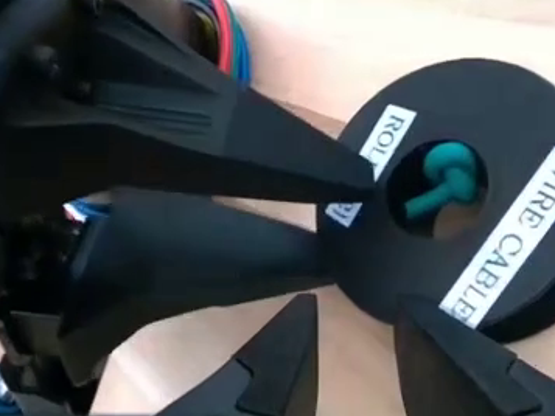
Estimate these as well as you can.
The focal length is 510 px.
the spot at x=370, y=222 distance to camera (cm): 12.3
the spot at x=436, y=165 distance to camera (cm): 11.9
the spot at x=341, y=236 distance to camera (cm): 12.9
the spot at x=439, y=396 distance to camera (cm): 7.8
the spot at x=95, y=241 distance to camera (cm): 14.5
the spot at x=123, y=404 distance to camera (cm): 21.1
